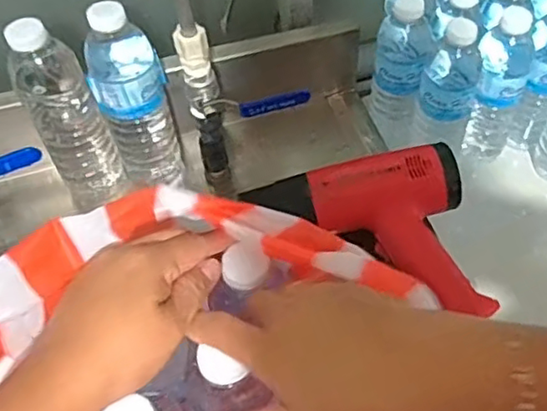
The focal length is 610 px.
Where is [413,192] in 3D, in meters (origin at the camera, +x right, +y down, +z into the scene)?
(0.138, -0.013, 0.589)

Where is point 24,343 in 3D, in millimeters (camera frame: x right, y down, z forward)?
(-135, 75, 364)

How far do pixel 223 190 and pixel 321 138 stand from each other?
130 mm

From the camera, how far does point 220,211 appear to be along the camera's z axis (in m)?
0.386

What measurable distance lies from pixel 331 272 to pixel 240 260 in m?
0.061

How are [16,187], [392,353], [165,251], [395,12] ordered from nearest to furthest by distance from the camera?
[392,353] → [165,251] → [395,12] → [16,187]

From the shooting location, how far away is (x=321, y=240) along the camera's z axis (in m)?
0.386

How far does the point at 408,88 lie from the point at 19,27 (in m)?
0.381

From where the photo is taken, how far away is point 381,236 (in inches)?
23.26

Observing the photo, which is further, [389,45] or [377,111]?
[377,111]

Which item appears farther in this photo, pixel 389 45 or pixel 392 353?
pixel 389 45

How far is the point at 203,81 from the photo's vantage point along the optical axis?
569mm

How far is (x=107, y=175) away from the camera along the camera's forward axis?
0.681m

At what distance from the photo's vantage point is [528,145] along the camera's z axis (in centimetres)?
73.0

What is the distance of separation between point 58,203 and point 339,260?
44.3 cm

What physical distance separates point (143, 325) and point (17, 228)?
415 millimetres

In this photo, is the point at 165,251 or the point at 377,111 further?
the point at 377,111

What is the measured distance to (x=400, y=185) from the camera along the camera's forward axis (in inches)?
23.20

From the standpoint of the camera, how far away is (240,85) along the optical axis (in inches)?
28.06

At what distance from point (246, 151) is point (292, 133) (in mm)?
58

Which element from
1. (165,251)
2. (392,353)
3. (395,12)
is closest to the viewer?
(392,353)

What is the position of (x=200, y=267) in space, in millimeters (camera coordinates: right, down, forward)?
(-42, 36, 377)

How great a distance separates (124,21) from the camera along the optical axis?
1.804ft
